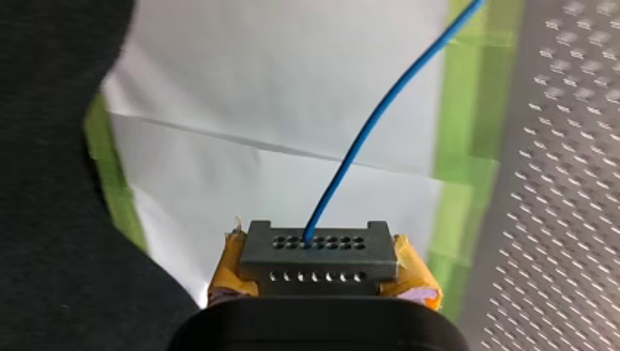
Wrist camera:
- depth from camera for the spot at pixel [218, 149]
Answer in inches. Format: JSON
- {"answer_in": 18.9}
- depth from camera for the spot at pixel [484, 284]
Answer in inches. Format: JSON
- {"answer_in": 16.9}
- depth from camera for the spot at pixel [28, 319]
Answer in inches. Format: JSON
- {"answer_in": 18.5}
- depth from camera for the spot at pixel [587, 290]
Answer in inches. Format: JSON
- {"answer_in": 15.6}
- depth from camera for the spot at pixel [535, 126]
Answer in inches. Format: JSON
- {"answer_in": 13.6}
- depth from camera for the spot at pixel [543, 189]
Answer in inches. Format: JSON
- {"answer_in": 14.4}
